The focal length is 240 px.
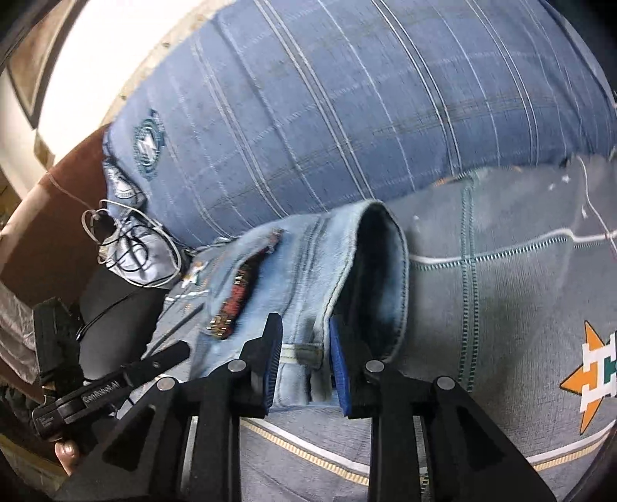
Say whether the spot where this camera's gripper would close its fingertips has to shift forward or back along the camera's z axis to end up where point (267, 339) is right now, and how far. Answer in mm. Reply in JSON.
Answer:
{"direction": "back", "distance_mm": 33}

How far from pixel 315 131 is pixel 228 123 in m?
0.145

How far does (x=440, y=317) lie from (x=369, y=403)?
0.465 ft

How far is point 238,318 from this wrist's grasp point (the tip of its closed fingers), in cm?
8.1

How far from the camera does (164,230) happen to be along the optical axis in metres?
0.493

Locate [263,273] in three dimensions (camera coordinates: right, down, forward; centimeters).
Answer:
(-3.4, 1.2, 20.3)

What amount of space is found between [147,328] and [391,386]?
49.0 cm

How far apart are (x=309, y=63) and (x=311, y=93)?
4.7cm

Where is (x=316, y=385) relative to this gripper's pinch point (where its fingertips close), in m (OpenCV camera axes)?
(0.006, 0.036, -0.006)

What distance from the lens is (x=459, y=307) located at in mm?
167

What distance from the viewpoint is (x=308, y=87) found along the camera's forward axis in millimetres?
262

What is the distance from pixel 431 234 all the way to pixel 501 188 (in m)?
0.120

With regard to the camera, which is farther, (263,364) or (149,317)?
(149,317)

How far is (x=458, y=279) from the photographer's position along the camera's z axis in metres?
0.181

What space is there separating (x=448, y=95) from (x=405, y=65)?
6.6 centimetres

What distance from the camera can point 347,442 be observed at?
14.2 centimetres

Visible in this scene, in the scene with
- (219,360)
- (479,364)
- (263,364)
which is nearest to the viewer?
(263,364)

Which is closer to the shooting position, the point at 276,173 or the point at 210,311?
the point at 210,311

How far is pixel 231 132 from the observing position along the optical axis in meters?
0.330

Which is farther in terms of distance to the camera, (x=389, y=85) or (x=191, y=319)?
(x=191, y=319)

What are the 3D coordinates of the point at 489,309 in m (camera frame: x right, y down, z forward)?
(0.152, 0.041, 0.147)

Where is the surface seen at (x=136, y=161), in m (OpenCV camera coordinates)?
(-0.387, -0.226, 0.419)

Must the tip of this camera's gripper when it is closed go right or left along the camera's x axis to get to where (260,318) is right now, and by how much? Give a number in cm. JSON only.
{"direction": "left", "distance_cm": 3.4}

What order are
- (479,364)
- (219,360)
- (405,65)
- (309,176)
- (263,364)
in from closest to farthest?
(263,364) → (479,364) → (219,360) → (405,65) → (309,176)

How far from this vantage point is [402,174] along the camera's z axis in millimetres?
297

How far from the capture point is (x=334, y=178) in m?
0.328

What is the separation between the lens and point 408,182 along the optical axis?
303 millimetres
